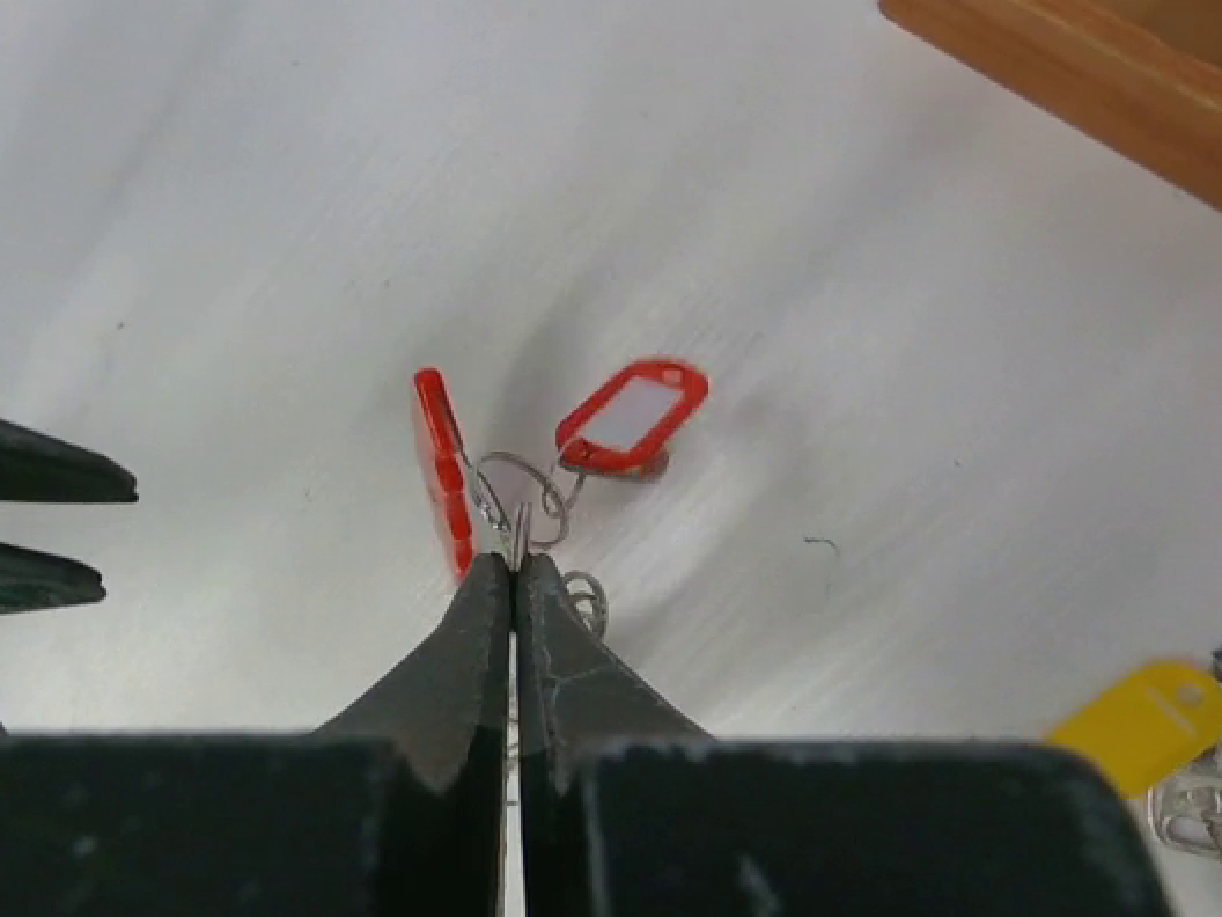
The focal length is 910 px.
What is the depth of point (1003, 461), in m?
0.234
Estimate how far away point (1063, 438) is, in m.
0.229
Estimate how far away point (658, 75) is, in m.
0.274
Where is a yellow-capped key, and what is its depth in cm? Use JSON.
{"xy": [1162, 714], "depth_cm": 21.7}
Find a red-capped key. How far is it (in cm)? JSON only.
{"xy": [616, 431], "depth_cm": 27.8}
